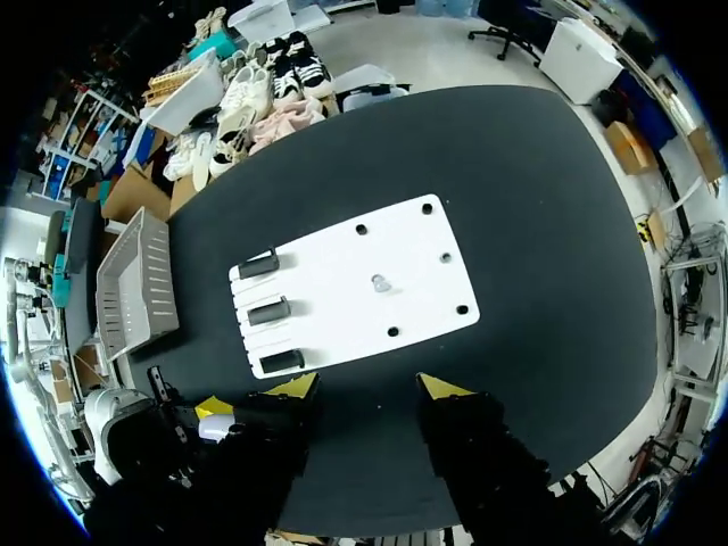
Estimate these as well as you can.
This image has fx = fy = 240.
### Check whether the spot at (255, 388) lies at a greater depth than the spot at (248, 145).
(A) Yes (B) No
B

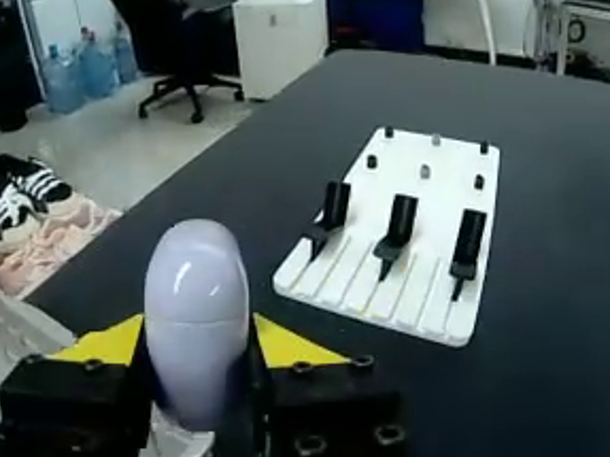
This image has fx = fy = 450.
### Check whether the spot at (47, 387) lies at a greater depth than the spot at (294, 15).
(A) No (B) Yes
A

